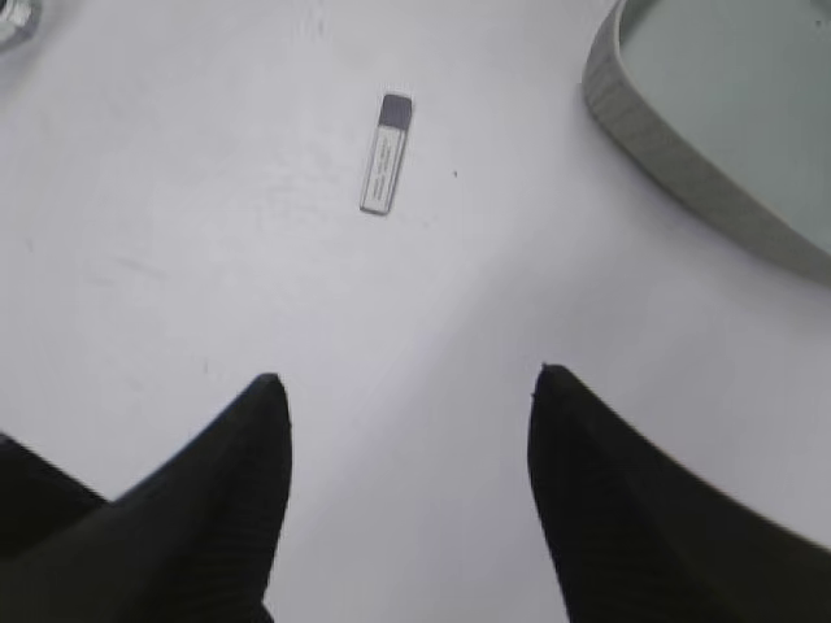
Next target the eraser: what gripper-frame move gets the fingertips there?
left: 0.8 cm, then up: 0.0 cm, then forward: 23.2 cm

